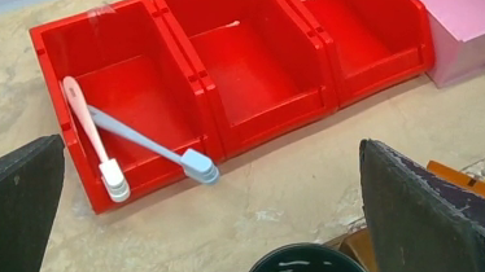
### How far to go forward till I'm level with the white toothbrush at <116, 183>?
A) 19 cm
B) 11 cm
B

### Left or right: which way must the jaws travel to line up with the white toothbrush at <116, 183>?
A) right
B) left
B

